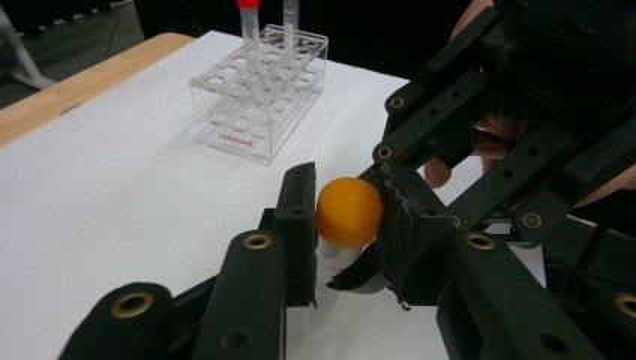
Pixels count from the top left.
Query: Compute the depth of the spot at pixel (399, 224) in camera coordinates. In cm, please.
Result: 8.0 centimetres
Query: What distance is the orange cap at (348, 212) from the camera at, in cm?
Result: 8.4 centimetres
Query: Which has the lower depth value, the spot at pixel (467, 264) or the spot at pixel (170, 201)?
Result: the spot at pixel (467, 264)
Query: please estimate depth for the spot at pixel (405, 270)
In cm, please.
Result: 7.7 centimetres
